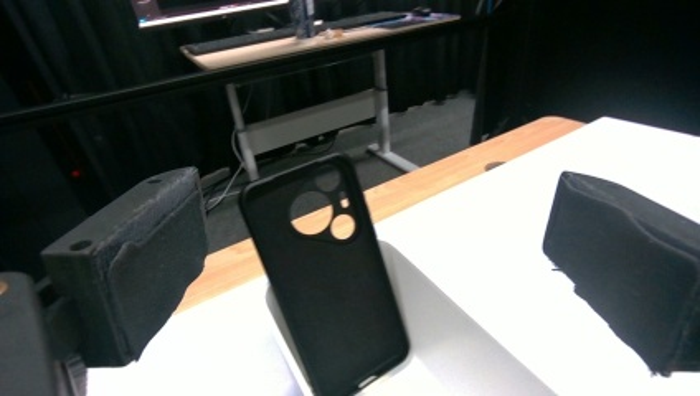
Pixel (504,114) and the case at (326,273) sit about 1.55 m from each other.
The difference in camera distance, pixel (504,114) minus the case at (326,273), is 1.32 m.
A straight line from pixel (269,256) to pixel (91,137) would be 1.20 m long.
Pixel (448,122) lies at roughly 2.34 m from the camera.
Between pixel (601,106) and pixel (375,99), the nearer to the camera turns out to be pixel (601,106).
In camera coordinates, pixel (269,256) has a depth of 0.22 m.
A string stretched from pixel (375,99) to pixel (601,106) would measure 1.00 m.
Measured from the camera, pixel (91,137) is 1.12 m away.
